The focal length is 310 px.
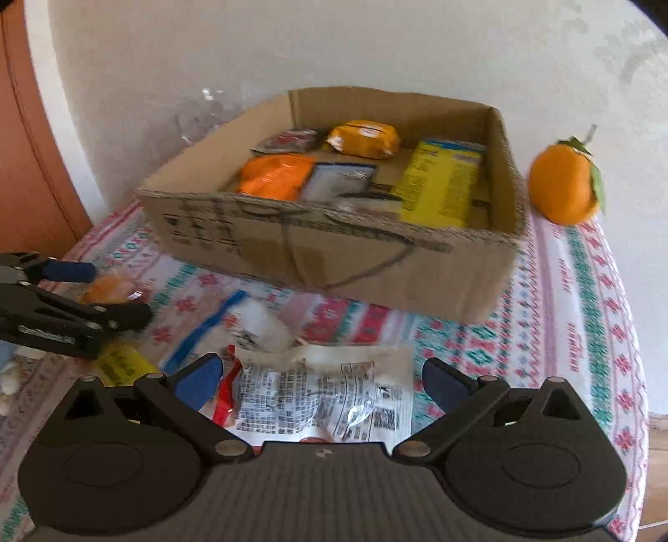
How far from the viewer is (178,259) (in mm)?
236

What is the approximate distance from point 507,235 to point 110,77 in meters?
0.741

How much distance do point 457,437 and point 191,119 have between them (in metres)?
0.570

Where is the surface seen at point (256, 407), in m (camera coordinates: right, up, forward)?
(-0.033, -0.060, 0.144)

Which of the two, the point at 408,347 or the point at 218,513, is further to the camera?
the point at 408,347

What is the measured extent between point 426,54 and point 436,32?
0.031m

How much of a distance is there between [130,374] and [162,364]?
1.19 inches

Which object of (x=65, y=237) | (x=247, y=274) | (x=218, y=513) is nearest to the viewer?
(x=218, y=513)

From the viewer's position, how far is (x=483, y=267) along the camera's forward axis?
0.426ft

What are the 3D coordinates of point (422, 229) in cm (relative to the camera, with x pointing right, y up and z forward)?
(4.3, 2.5, 13.1)

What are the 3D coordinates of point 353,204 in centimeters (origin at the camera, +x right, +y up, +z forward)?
(2.1, 5.6, 21.1)

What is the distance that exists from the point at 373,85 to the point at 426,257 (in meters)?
0.290

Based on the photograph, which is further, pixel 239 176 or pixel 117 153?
pixel 117 153

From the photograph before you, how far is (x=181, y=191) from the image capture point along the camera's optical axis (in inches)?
9.20

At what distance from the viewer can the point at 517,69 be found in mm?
227

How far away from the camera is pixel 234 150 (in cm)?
28.5

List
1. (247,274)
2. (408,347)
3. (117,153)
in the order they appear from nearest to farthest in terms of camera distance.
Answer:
(408,347) → (247,274) → (117,153)

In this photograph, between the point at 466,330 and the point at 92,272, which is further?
the point at 92,272

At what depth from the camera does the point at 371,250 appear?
0.150 metres

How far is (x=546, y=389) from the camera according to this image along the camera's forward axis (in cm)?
7.1

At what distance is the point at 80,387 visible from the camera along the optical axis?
6.7cm

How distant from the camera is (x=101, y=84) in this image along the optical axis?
442 mm
